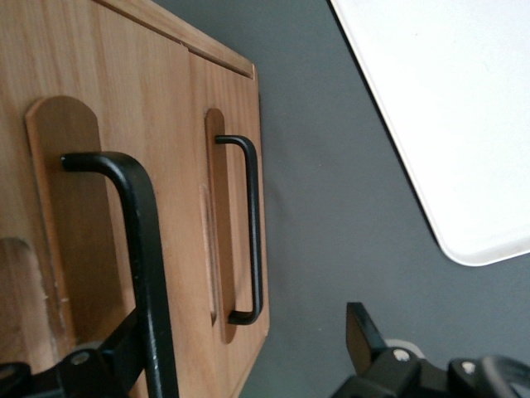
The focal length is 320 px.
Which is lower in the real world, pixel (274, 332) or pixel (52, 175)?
Pixel (274, 332).
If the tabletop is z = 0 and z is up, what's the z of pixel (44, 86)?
11.0 inches.
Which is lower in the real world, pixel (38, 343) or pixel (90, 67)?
Pixel (90, 67).
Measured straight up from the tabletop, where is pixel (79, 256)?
11.0 inches.
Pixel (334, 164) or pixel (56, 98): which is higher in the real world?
Pixel (56, 98).
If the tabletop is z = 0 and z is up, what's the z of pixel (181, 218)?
7.7 inches.
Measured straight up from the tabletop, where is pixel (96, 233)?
10.6 inches.
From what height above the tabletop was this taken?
14.8 inches.
